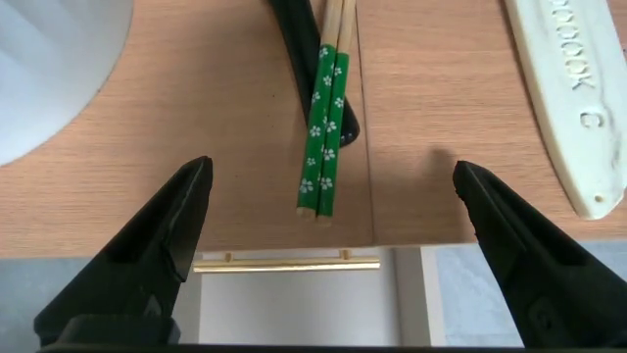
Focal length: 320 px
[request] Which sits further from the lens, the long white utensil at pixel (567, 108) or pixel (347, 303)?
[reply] pixel (347, 303)
